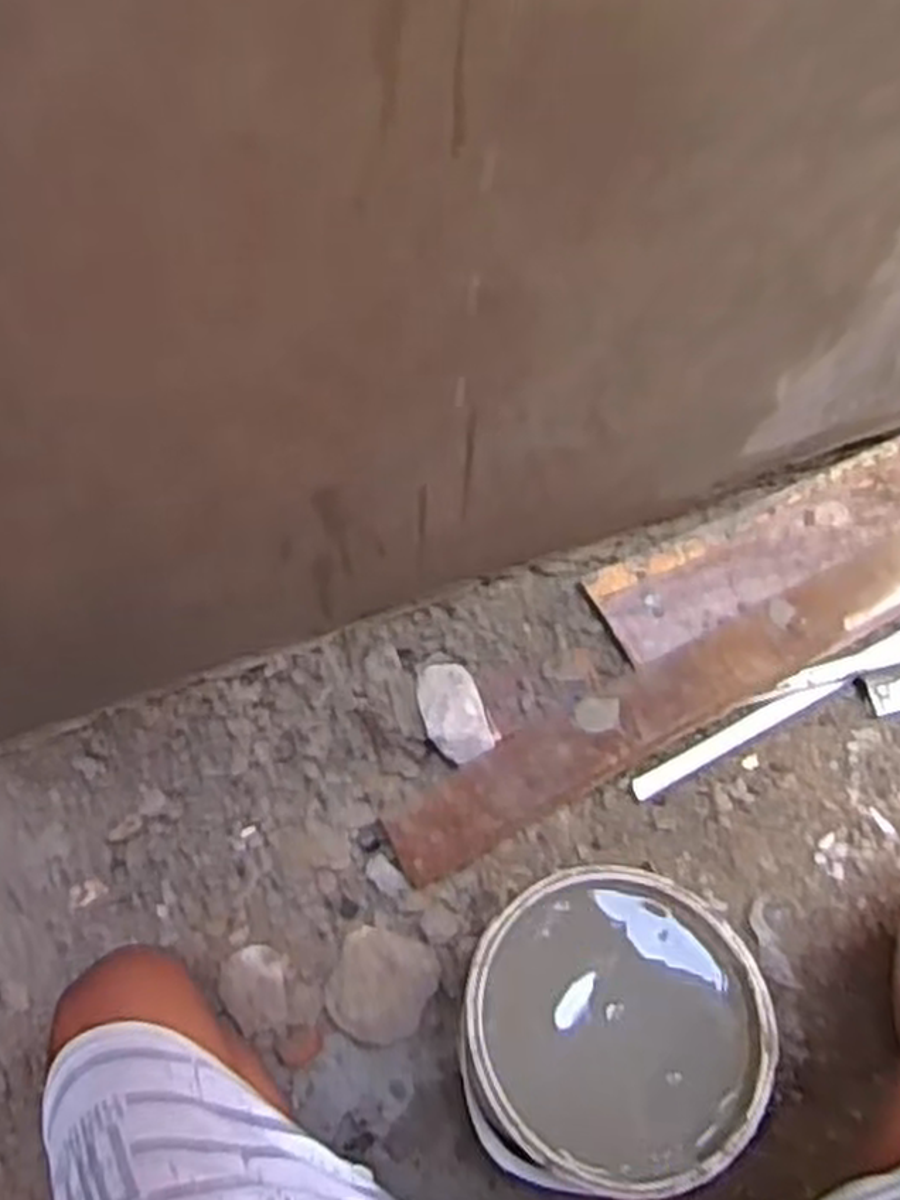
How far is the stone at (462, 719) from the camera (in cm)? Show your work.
Endpoints: (428, 664), (471, 761)
Actual size ≈ 8.7 cm
Size in the image = sqrt((471 - 428)^2 + (761 - 664)^2) = 106 px
Focal length ≈ 1090 px
Depth = focal length * actual size / size in the image = 1090 * 8.7 / 106 = 89.5 cm
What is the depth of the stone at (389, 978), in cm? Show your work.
Endpoints: (401, 934), (362, 1044)
Actual size ≈ 8.8 cm
Size in the image = sqrt((401 - 362)^2 + (1044 - 934)^2) = 117 px
Depth = focal length * actual size / size in the image = 1090 * 8.8 / 117 = 82.0 cm
